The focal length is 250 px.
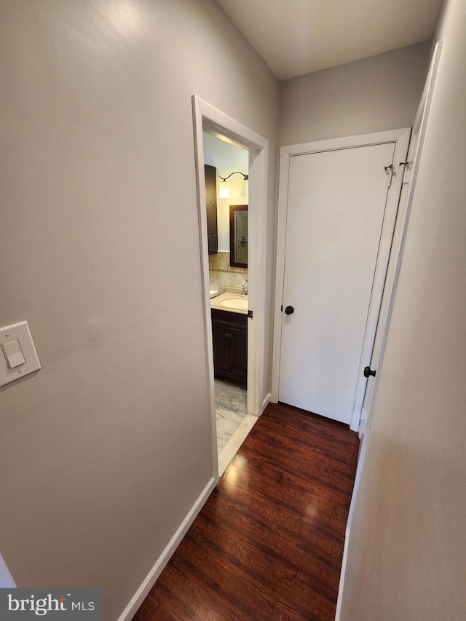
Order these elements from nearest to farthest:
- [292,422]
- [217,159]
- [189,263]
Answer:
1. [189,263]
2. [292,422]
3. [217,159]

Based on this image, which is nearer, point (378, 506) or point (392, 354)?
point (378, 506)

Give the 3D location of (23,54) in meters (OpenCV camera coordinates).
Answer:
(-0.47, -0.57, 0.56)

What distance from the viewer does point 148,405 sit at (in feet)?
3.37

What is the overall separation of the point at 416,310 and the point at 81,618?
142 cm

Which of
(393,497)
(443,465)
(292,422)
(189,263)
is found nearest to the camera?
(443,465)

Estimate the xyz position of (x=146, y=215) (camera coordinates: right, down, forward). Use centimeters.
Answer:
(-31, -34, 90)

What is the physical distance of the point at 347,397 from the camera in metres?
2.02

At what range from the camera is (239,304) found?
2617mm

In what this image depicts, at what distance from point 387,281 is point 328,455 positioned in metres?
1.30

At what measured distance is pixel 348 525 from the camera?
4.45 feet

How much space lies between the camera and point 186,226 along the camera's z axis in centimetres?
110

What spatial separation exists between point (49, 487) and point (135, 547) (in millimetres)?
596

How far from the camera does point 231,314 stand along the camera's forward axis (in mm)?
2320

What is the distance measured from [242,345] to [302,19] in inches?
82.1

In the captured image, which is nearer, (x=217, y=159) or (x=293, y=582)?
(x=293, y=582)

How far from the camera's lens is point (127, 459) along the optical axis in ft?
3.17

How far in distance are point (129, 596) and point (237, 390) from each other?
1617 millimetres

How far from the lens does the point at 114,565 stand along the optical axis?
0.97 meters

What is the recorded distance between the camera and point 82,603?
86cm

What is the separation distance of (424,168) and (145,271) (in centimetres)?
102

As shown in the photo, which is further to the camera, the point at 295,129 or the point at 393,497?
the point at 295,129

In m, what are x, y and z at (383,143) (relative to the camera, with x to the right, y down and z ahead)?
(0.91, -1.01, 1.52)
